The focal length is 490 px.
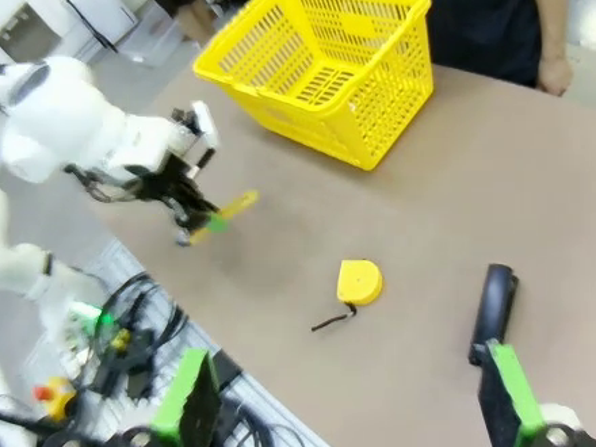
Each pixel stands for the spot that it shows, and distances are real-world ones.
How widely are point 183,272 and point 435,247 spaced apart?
436mm

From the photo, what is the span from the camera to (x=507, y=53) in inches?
35.43

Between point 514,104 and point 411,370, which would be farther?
point 514,104

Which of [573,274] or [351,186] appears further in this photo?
[351,186]

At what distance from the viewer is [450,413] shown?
0.521 metres

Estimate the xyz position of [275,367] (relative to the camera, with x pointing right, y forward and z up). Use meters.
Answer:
(-0.033, 0.661, -0.200)

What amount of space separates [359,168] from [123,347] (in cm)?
63.4

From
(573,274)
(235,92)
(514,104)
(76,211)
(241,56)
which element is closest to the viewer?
(573,274)

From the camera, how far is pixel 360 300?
0.632 metres

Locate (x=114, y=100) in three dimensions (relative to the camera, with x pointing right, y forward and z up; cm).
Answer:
(-135.9, 336.0, 88.1)

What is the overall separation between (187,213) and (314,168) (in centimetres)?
26.4

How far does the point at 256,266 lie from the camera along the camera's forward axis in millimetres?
768

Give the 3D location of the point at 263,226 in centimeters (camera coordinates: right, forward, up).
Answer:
(-5.7, 80.2, -0.6)

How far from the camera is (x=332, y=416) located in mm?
587

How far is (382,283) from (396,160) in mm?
210

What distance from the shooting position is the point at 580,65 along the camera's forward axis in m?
1.738

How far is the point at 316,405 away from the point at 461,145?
1.404ft

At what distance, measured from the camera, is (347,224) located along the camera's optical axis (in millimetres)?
726

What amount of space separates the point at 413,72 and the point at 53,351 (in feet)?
3.478

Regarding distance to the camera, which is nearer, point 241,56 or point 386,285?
point 386,285

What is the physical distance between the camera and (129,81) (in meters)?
3.418

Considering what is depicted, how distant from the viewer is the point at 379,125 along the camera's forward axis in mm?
693

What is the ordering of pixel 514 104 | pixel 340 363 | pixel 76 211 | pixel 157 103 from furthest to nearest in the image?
pixel 76 211 > pixel 157 103 > pixel 514 104 > pixel 340 363
